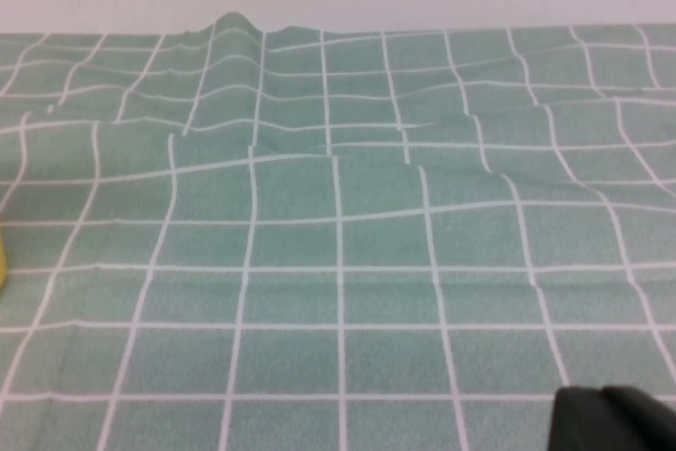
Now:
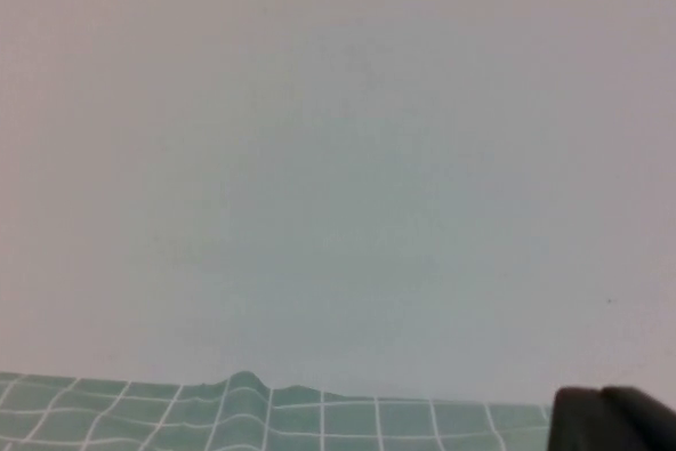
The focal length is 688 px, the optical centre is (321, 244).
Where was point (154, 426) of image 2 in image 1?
[138, 75]
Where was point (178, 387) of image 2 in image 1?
[160, 36]
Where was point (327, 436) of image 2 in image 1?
[329, 75]
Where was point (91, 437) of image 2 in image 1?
[70, 87]
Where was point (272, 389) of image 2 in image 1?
[264, 33]
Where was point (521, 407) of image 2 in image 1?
[547, 28]
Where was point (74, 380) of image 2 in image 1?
[43, 35]
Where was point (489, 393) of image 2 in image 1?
[511, 16]
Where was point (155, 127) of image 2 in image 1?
out of view
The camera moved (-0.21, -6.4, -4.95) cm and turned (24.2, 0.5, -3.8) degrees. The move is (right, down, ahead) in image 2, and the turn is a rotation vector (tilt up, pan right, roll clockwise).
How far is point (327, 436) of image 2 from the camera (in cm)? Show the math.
In image 1: (329, 75)
Lens distortion: small
Corrected for the turn = (329, 75) rotated by (-24.2, -0.5, 3.8) degrees = (324, 371)
Shift in y = 371 - 436 = -65 px
Pixels from centre = 371 - 244 = 127 px
Depth = (focal length × move down - pixels from centre × move ahead) / shift = (688 × (-6.4) - 127 × (-4.95)) / (-65) = (-4403.2 - (-628.65)) / (-65) = -3774.55 / (-65) = 58.1 cm
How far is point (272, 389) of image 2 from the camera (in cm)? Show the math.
In image 1: (264, 33)
Lens distortion: small
Corrected for the turn = (264, 33) rotated by (-24.2, -0.5, 3.8) degrees = (264, 327)
Shift in y = 327 - 389 = -62 px
Pixels from centre = 327 - 244 = 83 px
Depth = (focal length × move down - pixels from centre × move ahead) / shift = (688 × (-6.4) - 83 × (-4.95)) / (-62) = (-4403.2 - (-410.85)) / (-62) = -3992.35 / (-62) = 64.4 cm
